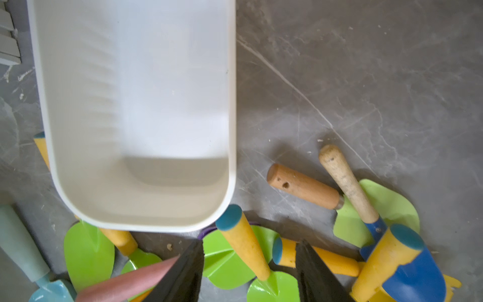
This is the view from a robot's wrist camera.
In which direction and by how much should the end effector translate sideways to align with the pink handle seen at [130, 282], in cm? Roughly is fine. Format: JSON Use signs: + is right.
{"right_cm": -11}
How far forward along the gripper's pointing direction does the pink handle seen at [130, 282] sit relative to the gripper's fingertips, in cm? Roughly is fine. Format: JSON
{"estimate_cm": 3}
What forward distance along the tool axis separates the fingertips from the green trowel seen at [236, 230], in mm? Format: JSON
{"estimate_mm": 41}
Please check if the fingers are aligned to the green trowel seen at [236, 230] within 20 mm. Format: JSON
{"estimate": false}
